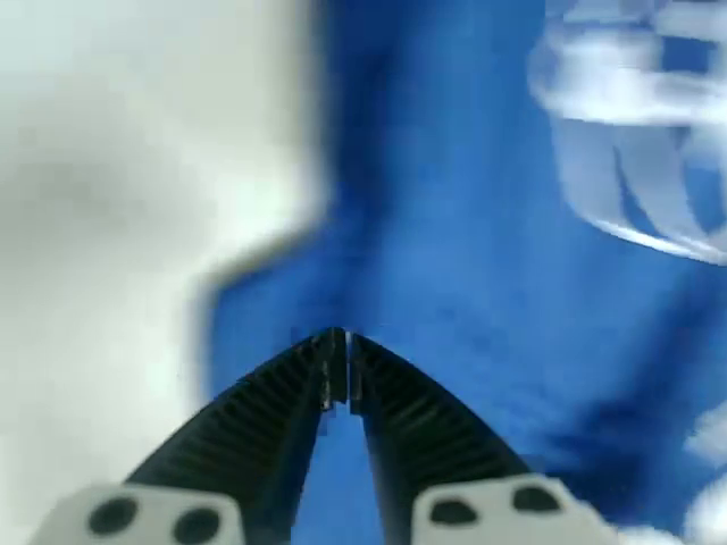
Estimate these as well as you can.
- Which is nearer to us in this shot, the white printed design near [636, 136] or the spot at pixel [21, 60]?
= spot at pixel [21, 60]
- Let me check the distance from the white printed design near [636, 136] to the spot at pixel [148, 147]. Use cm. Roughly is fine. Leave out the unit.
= 17
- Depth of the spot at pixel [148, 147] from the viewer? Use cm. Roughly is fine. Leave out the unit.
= 16
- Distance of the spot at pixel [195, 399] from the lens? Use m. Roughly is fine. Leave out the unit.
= 0.18
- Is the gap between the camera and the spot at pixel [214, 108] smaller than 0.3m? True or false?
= true
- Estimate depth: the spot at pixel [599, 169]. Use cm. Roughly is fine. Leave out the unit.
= 18
